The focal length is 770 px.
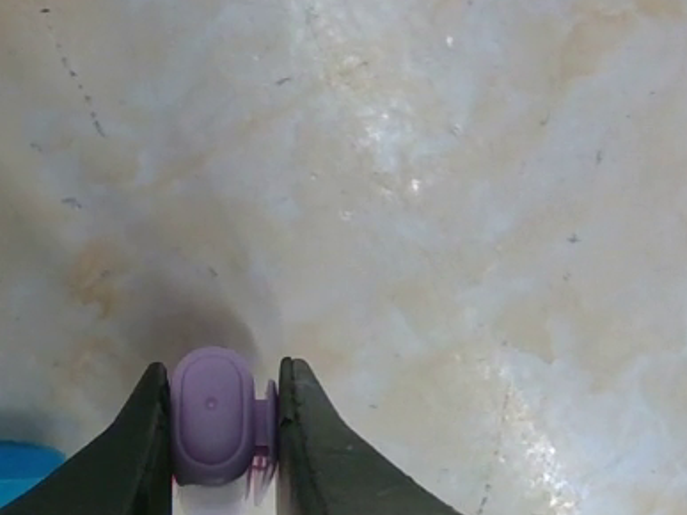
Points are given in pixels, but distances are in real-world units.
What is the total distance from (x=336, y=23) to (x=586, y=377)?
106mm

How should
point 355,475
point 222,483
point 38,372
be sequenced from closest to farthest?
point 355,475 → point 222,483 → point 38,372

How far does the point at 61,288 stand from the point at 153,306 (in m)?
0.018

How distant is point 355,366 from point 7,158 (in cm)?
8.4

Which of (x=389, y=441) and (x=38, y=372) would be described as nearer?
(x=38, y=372)

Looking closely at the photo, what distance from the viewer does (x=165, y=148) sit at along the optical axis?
139 mm

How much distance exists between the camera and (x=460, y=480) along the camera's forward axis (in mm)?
190

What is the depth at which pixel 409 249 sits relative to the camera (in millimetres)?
165

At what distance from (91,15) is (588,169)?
0.108m

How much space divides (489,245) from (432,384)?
34 millimetres

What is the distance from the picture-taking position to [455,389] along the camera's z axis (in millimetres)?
181

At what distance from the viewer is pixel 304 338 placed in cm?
16.2

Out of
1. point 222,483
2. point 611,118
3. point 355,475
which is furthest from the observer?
point 611,118

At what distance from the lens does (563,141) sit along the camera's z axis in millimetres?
170

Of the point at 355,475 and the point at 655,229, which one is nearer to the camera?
the point at 355,475

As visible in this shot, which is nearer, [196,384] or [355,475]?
[355,475]

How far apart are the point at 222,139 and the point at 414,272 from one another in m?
0.051

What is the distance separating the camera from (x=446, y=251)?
16.8 cm

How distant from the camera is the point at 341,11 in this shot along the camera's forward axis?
144 millimetres

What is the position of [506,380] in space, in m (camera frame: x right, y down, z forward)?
(0.037, 0.029, 0.186)

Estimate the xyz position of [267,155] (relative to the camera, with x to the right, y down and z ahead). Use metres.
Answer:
(-0.015, -0.019, 0.147)

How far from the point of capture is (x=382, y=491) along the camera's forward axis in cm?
8.6

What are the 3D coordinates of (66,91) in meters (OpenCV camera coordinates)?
(-0.049, -0.029, 0.130)
